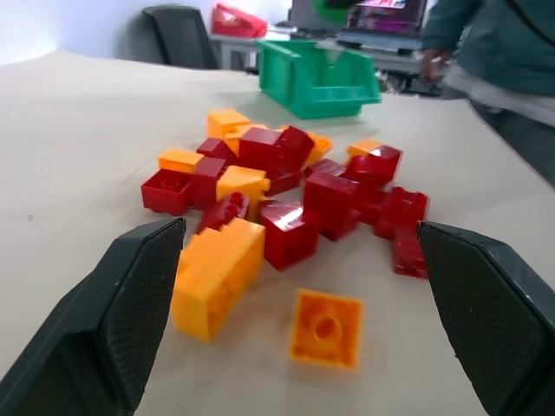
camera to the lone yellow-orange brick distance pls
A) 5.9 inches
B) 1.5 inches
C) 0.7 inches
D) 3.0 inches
A) 5.9 inches
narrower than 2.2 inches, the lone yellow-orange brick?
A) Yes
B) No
A) Yes
